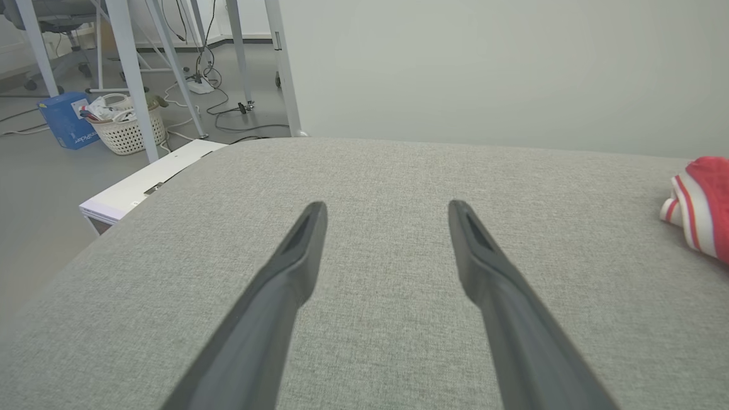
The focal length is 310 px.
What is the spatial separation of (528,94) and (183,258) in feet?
1.90

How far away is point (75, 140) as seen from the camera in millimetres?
1199

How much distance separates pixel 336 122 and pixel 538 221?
1.660 ft

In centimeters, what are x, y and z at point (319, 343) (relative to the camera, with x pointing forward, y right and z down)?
(18.9, -2.7, 8.3)

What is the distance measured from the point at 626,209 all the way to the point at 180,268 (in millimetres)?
382

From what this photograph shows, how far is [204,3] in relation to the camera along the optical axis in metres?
2.31

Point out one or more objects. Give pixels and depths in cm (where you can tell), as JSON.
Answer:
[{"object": "white woven basket", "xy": [127, 127], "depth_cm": 110.3}, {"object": "blue box", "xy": [67, 122], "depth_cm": 115.6}, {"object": "floor", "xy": [22, 182]}]

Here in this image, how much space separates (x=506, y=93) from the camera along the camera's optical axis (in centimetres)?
54.3

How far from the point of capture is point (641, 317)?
18.4 centimetres

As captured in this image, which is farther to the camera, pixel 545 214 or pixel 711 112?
pixel 711 112

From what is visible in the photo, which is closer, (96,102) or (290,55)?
(290,55)

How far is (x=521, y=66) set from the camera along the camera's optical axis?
50.9 cm

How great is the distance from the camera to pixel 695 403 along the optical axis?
147mm

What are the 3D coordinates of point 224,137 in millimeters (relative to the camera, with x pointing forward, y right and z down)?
(1272, -580, -282)

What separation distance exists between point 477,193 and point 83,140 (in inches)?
61.81

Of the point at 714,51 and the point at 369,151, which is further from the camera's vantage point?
the point at 714,51

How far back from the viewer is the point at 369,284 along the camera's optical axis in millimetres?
218

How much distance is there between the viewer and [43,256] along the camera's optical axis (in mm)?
776
